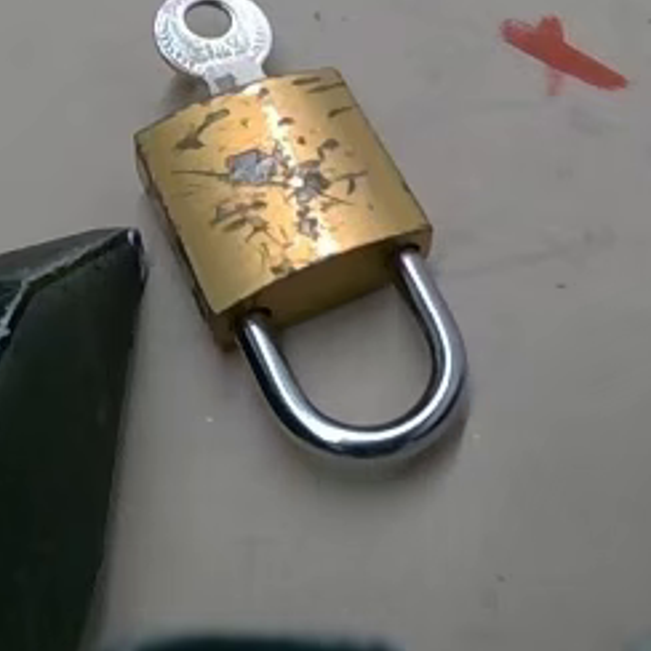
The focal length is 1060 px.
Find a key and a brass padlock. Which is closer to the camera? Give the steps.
Key: pixel (206, 33), depth ≈ 12.5 cm
Brass padlock: pixel (286, 193), depth ≈ 10.4 cm
Comparison: 10.4 < 12.5
Closer: brass padlock
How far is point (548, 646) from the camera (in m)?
0.09
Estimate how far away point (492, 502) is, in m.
0.10
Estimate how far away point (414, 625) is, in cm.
9.2
